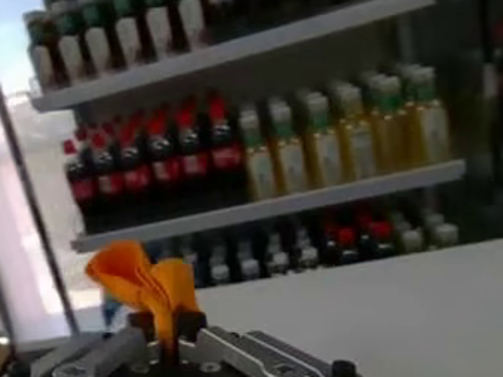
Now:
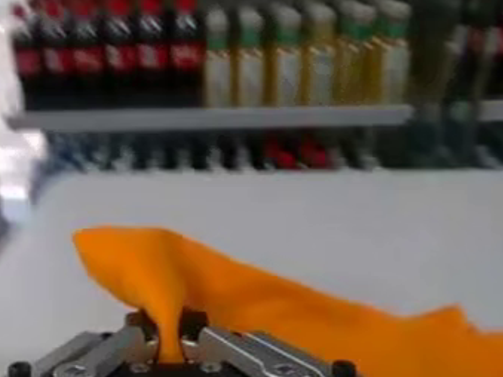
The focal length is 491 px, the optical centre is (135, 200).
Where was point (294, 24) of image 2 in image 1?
[323, 108]
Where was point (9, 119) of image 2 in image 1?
[73, 242]
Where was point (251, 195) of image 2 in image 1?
[305, 294]
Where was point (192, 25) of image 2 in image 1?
[225, 128]
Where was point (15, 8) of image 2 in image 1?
[65, 144]
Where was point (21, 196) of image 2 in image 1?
[97, 308]
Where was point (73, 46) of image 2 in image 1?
[121, 168]
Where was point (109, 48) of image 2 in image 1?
[154, 163]
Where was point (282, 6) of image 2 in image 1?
[308, 94]
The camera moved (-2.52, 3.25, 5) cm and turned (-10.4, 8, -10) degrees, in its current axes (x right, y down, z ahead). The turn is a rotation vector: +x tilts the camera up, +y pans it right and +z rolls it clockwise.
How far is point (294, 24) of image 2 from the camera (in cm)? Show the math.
Same point in image 1: (323, 108)
Lens distortion: small
With the camera's turn undone = (323, 108) rotated by (10.4, -8, 10) degrees = (275, 47)
Disparity in y = 47 - 24 = 23 px
Pixels from centre = 47 - 200 = -153 px
Depth = (focal length * move down - pixels from centre * move ahead) / disparity = (491 * 3.25 - (-153) * 5) / 23 = (1595.75 - (-765)) / 23 = 2360.75 / 23 = 102.6 cm
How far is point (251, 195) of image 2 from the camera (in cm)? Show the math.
Same point in image 1: (305, 294)
Lens distortion: small
With the camera's turn undone = (305, 294) rotated by (10.4, -8, 10) degrees = (219, 223)
Disparity in x = 219 - 251 = -32 px
Pixels from centre = 219 - 135 = 84 px
Depth = (focal length * move right - pixels from centre * move ahead) / disparity = (491 * (-2.52) - 84 * 5) / (-32) = (-1237.32 - 420) / (-32) = -1657.32 / (-32) = 51.8 cm
